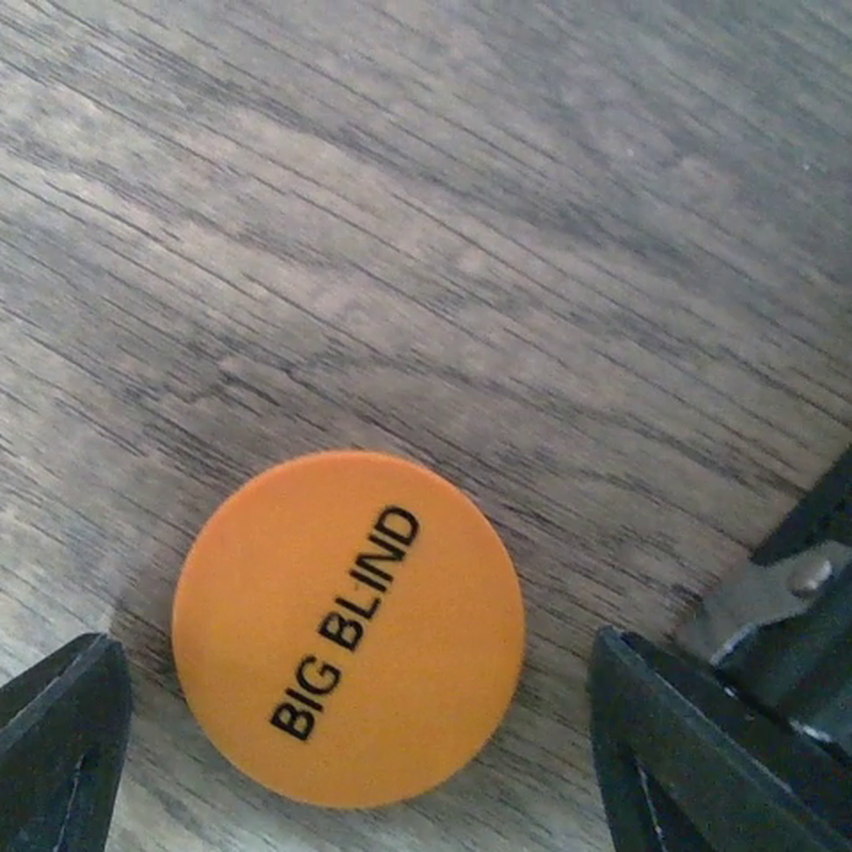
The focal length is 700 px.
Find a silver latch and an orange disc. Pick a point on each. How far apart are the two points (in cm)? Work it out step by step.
Silver latch: pixel (758, 595), depth ≈ 8.6 cm
Orange disc: pixel (347, 611), depth ≈ 9.5 cm
Offset in the image plane ≈ 5.2 cm
Depth offset = 9.5 − 8.6 = 0.9 cm
Total distance = √(offset in the image plane² + depth offset²) = √(5.2² + 0.9²) = 5.3 cm
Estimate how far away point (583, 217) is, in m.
0.099
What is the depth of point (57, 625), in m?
0.099
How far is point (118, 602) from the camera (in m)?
0.099
